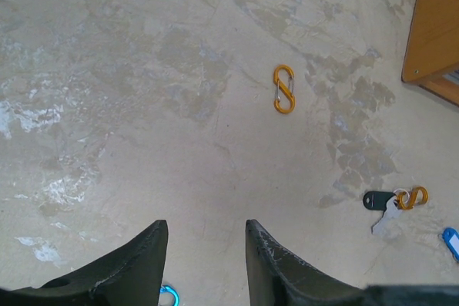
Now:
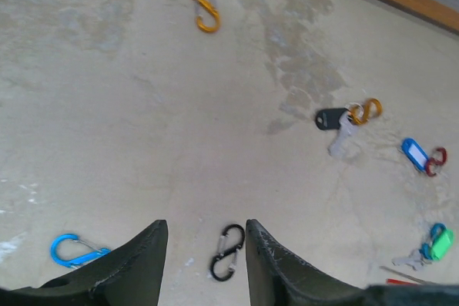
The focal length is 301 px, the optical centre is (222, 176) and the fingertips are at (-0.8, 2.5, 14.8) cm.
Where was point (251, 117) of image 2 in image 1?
[307, 190]
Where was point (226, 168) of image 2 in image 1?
[278, 232]
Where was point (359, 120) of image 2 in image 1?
[404, 205]
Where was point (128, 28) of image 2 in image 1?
[219, 103]
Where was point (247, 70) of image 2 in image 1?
[310, 148]
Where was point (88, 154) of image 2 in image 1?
[169, 204]
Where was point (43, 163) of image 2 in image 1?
[133, 206]
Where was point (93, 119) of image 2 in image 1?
[178, 175]
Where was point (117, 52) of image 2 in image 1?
[206, 122]
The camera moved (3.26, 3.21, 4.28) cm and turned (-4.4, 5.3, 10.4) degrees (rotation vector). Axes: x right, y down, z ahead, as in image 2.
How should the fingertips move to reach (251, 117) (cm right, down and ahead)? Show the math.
Same point in image 1: (307, 190)
Lens distortion: small
With the camera's turn undone = (307, 190) rotated by (4.4, -5.3, -10.4) degrees = (277, 154)
Disparity in y = 154 - 117 = 37 px
Pixels from centre = 154 - 176 = -22 px
Depth = (focal length * move down - pixels from centre * move ahead) / disparity = (301 * 3.21 - (-22) * 4.28) / 37 = (966.21 - (-94.16)) / 37 = 1060.37 / 37 = 28.7 cm
Right of the camera = (x - centre x) * depth / focal length = (251 - 222) * 28.7 / 301 = 2.8 cm
Down from the camera = (y - centre y) * depth / focal length = (117 - 176) * 28.7 / 301 = -5.6 cm
Offset = (right, down, depth) - fingertips = (2.8, -5.6, 28.7) - (-0.8, 2.5, 14.8) = (3.6, -8.1, 13.9) cm
If I closed now, would that point be between the fingertips? no
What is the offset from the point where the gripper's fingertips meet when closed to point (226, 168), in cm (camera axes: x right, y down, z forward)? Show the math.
Same point in image 1: (278, 232)
Lens distortion: small
With the camera's turn undone = (278, 232) rotated by (4.4, -5.3, -10.4) degrees = (256, 200)
Disparity in y = 200 - 168 = 32 px
Pixels from centre = 200 - 176 = 24 px
Depth = (focal length * move down - pixels from centre * move ahead) / disparity = (301 * 3.21 - 24 * 4.28) / 32 = (966.21 - 102.72) / 32 = 863.49 / 32 = 27.0 cm
Right of the camera = (x - centre x) * depth / focal length = (226 - 222) * 27.0 / 301 = 0.4 cm
Down from the camera = (y - centre y) * depth / focal length = (168 - 176) * 27.0 / 301 = -0.7 cm
Offset = (right, down, depth) - fingertips = (0.4, -0.7, 27.0) - (-0.8, 2.5, 14.8) = (1.2, -3.2, 12.2) cm
If I closed now, would that point be between the fingertips? no
